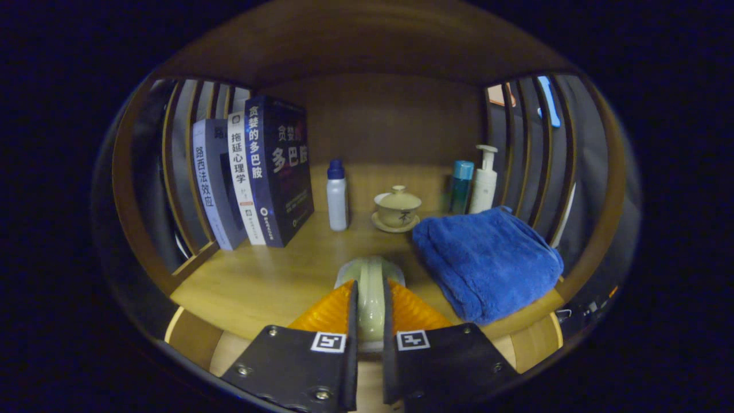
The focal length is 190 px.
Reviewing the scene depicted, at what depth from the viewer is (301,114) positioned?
29.9 centimetres

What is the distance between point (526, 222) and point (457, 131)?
0.26m

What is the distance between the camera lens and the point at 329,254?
0.26 meters

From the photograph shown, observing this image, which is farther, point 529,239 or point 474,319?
point 529,239

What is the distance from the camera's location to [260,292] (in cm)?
17.6

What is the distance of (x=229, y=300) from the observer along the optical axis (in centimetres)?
15.1

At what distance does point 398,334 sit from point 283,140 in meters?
0.30

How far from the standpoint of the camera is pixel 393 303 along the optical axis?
0.341 feet

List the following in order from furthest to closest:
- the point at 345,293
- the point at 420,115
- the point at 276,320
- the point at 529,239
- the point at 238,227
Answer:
the point at 420,115 → the point at 238,227 → the point at 529,239 → the point at 276,320 → the point at 345,293

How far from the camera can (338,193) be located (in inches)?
11.65

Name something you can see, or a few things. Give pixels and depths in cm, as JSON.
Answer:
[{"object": "white pump bottle", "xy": [484, 180], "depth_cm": 29.7}, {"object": "folded blue towel", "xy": [487, 261], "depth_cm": 15.4}, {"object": "wooden countertop", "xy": [269, 275], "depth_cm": 20.7}, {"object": "saucer", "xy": [395, 230], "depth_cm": 30.1}, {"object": "blue cap", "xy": [336, 173], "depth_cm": 29.2}, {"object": "teal bottle", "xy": [460, 186], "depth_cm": 31.2}]

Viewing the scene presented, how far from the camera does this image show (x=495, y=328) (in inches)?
4.65

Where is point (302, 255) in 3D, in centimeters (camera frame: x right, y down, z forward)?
(-9.9, 6.9, 25.6)

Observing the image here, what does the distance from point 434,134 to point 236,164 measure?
1.217 feet

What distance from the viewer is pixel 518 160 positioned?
24.4 cm

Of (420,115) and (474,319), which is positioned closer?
(474,319)

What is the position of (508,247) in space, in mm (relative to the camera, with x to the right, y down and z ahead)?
(161, 44, 171)

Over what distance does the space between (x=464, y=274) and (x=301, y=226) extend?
29.3 cm
